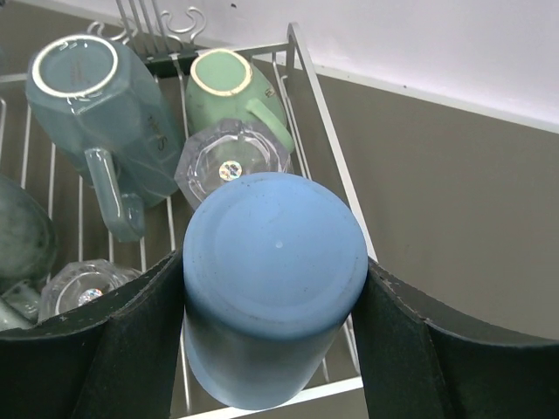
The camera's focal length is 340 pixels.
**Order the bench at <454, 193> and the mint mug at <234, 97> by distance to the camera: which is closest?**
mint mug

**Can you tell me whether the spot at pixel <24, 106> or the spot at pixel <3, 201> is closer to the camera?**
spot at pixel <3, 201>

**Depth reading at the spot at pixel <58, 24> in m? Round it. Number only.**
0.41

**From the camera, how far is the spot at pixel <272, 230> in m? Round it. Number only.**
0.11

